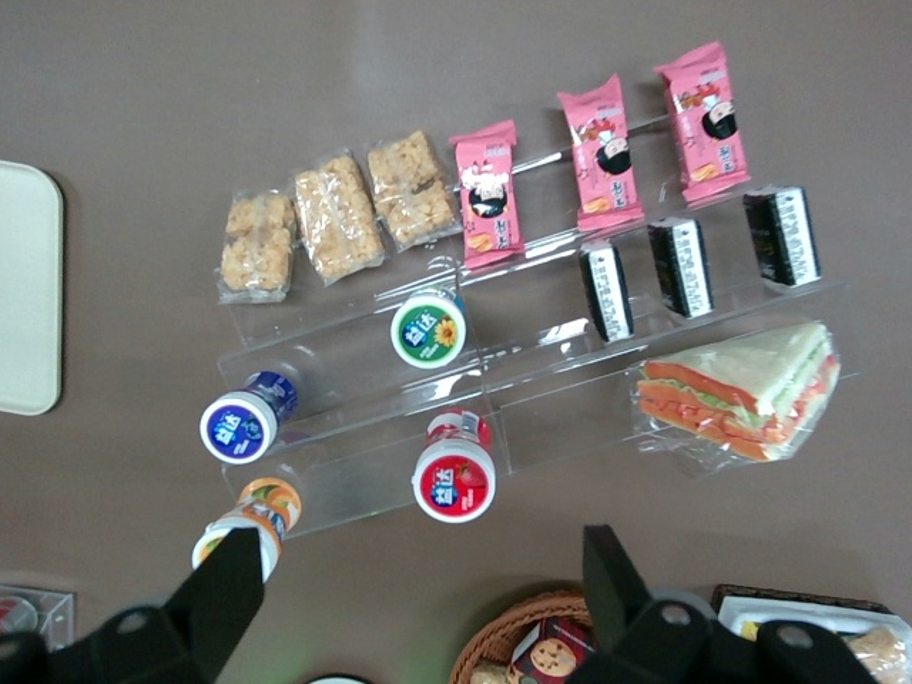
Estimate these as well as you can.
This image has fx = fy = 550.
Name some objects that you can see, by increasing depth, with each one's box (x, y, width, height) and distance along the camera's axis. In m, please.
1. wrapped sandwich: [636, 322, 205, 138]; 0.324 m
2. white plastic bottle: [200, 370, 98, 95]; 0.423 m
3. pink snack package: [656, 41, 94, 163]; 0.460 m
4. pink snack package: [557, 74, 87, 157]; 0.466 m
5. pink snack package: [450, 121, 74, 148]; 0.477 m
6. white tray: [0, 161, 63, 255]; 0.556 m
7. clear plastic container: [228, 237, 234, 111]; 0.572 m
8. clear plastic tiered tray: [218, 120, 636, 417]; 0.581 m
9. clear plastic container: [218, 304, 264, 141]; 0.586 m
10. brown wicker basket: [449, 591, 142, 93]; 0.621 m
11. clear plastic container: [0, 584, 74, 67]; 0.647 m

